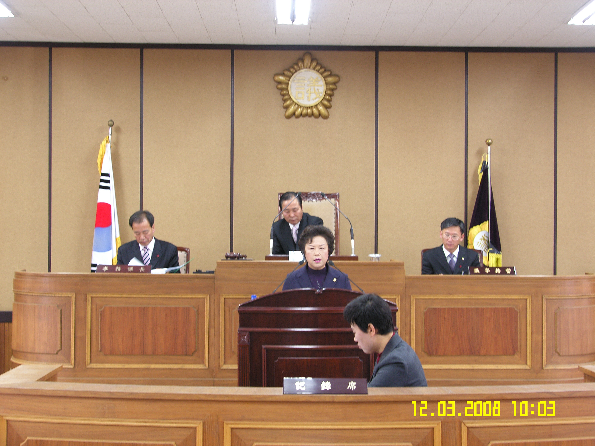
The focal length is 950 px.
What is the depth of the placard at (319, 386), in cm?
350.0
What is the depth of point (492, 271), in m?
6.17
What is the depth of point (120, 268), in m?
6.17
